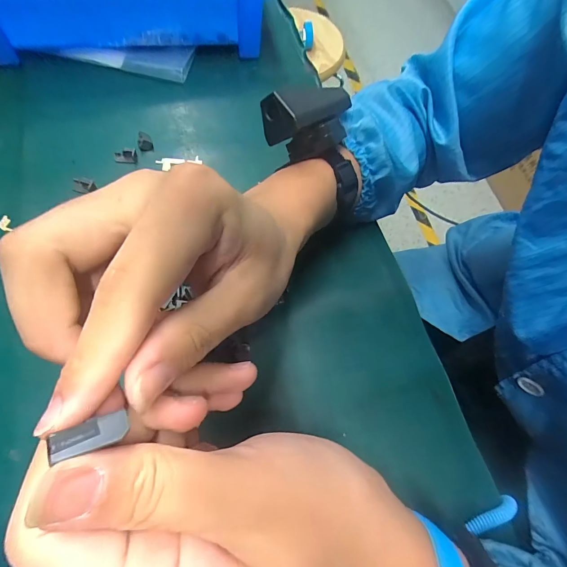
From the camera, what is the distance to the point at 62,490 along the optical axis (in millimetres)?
90

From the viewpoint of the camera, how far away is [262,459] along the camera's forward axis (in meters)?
0.12

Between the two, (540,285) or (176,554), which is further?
(540,285)

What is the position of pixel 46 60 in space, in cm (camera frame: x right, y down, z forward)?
(-25.6, -24.1, 36.3)

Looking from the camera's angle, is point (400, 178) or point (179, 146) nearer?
point (400, 178)

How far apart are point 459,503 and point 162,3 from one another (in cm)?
50.9

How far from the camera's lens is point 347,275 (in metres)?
0.31

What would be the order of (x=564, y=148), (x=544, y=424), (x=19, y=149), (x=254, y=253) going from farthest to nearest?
1. (x=19, y=149)
2. (x=544, y=424)
3. (x=564, y=148)
4. (x=254, y=253)

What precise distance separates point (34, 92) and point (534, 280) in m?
0.51

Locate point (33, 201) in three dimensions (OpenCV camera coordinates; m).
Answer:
(-0.220, -0.072, 0.296)

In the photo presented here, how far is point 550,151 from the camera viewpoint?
232 mm

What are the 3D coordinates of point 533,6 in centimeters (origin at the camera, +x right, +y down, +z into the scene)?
(16.9, -18.8, 22.7)

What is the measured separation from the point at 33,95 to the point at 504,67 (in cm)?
43.9

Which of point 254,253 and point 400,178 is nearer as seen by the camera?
point 254,253

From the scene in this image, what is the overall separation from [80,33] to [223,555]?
1.509 feet

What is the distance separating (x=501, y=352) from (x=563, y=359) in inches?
3.04

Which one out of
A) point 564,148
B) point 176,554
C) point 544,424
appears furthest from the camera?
point 544,424

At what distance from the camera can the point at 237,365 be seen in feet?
0.51

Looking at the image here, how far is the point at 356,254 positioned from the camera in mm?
313

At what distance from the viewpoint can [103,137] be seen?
329 millimetres

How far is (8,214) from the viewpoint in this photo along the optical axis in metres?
0.29

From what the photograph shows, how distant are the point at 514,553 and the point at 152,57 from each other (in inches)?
20.29

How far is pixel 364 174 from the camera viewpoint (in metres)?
0.27
